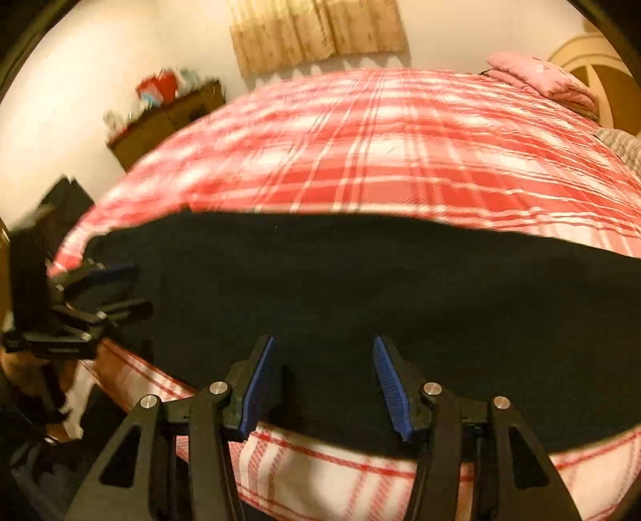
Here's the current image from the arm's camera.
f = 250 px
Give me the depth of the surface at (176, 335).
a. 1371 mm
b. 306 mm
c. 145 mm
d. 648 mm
c
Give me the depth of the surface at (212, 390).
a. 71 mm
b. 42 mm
a
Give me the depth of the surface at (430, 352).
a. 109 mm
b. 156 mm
a
